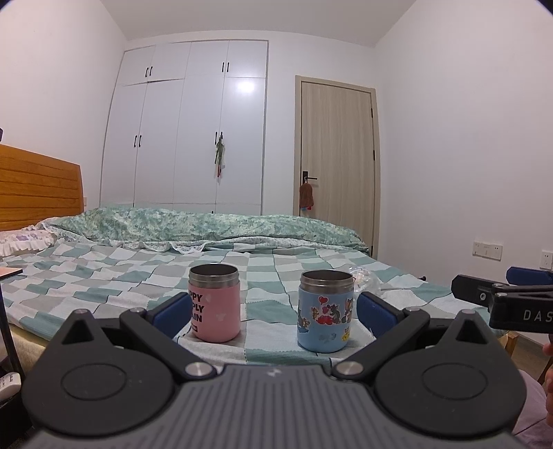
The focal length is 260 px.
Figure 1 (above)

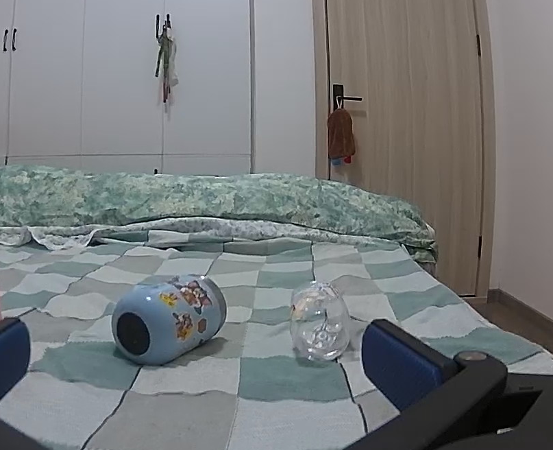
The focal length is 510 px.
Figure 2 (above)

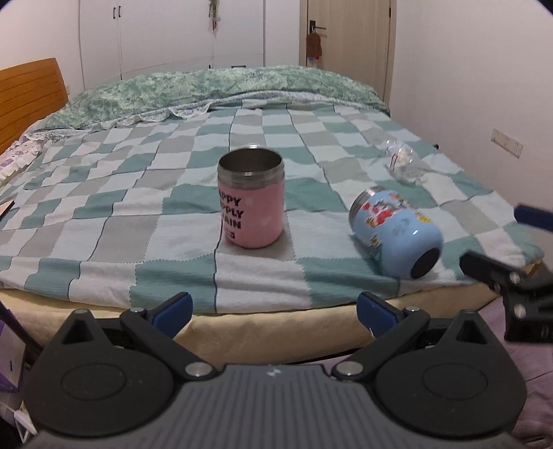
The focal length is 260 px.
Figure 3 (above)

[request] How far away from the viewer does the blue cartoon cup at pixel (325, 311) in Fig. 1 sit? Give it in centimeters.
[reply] 33 centimeters
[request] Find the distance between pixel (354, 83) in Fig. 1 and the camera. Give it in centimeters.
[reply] 243 centimeters
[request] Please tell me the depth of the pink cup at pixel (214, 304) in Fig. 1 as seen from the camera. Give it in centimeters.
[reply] 35 centimeters
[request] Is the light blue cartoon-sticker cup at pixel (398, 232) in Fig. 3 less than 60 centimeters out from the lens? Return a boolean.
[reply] true
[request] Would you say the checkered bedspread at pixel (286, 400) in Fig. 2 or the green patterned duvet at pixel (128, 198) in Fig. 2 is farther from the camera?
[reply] the green patterned duvet
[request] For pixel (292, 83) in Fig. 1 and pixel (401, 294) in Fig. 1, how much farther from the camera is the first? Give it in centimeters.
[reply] 182 centimeters
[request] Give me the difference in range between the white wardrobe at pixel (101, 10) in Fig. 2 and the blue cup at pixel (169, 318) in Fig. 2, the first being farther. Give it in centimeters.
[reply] 182 centimeters
